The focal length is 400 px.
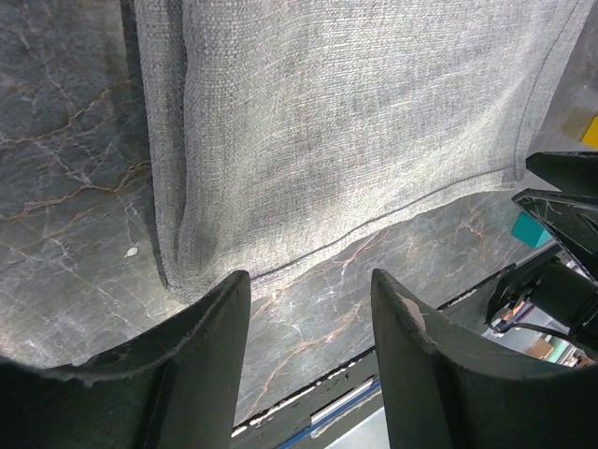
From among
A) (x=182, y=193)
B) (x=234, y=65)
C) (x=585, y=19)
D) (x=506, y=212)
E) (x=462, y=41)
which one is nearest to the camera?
(x=234, y=65)

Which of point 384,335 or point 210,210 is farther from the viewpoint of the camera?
point 210,210

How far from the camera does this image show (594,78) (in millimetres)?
300

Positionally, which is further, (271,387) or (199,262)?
(271,387)

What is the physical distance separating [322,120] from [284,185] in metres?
0.029

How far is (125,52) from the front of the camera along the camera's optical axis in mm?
110

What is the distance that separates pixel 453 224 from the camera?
0.948 ft

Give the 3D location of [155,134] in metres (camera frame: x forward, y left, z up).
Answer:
(0.121, 0.042, 0.027)

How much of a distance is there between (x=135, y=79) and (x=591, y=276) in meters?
0.278

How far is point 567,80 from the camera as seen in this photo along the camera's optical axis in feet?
0.902

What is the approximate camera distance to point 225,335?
104 millimetres

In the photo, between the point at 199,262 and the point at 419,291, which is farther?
the point at 419,291

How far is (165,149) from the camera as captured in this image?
12.6 cm

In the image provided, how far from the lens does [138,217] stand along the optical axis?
0.455 feet

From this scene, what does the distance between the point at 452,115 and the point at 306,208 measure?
0.293 ft

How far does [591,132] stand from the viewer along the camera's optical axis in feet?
1.146

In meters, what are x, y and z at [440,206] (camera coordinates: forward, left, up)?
(0.261, -0.093, 0.012)

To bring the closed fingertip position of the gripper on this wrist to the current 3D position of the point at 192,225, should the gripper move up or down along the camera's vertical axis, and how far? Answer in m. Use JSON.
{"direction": "up", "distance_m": 0.019}

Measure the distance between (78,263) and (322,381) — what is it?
215 mm

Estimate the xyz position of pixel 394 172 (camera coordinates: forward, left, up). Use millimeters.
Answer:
(193, -46, 25)

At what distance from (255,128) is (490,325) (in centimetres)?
45.5

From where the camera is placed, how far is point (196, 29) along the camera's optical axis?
0.106 m

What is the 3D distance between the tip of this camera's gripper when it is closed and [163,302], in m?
0.062

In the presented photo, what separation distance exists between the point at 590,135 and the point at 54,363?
42.5 centimetres

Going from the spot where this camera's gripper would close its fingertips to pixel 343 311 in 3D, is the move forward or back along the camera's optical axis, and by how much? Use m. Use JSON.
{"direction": "forward", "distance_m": 0.111}

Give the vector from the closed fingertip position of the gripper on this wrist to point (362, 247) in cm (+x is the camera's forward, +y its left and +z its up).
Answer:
(8.3, -3.3, 0.6)

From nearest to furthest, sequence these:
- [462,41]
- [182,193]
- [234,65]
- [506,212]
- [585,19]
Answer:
[234,65], [182,193], [462,41], [585,19], [506,212]
